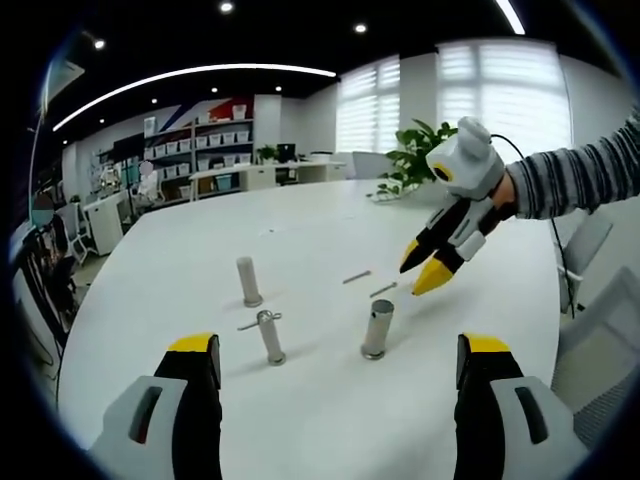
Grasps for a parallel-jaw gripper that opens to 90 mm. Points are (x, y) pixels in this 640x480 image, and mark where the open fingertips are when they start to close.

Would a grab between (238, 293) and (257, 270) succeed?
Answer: Yes

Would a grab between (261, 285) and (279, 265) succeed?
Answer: No

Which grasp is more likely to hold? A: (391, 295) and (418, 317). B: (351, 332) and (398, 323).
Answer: B

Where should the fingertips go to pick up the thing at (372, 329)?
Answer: [[364, 316], [390, 346]]

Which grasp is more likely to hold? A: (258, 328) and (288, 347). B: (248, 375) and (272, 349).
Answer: A

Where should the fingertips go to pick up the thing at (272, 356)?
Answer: [[254, 328], [291, 347]]

